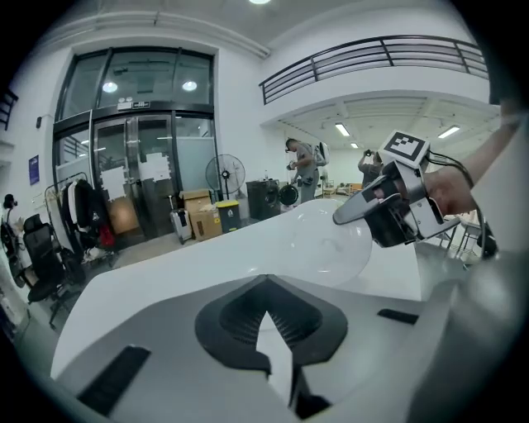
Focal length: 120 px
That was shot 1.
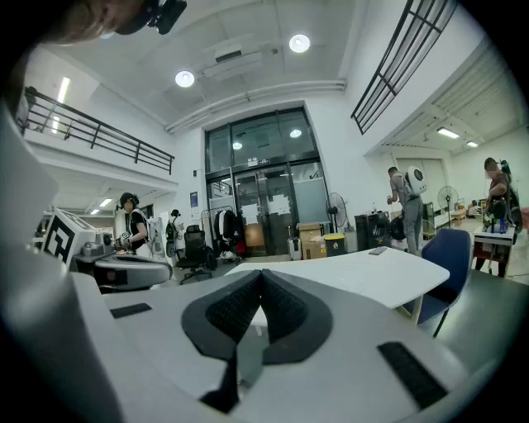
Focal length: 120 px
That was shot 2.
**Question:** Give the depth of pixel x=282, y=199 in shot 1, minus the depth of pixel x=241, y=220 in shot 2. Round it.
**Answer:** -2 ft

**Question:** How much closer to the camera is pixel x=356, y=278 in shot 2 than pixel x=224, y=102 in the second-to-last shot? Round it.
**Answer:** 6 ft

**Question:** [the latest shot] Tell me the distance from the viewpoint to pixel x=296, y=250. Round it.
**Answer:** 8 ft

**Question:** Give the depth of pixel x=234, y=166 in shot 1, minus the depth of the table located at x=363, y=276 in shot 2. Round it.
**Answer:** 7 ft

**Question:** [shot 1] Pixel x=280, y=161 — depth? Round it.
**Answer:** 12 ft

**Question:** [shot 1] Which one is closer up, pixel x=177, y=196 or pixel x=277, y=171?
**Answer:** pixel x=177, y=196

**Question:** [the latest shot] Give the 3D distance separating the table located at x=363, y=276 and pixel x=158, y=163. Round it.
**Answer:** 17 ft

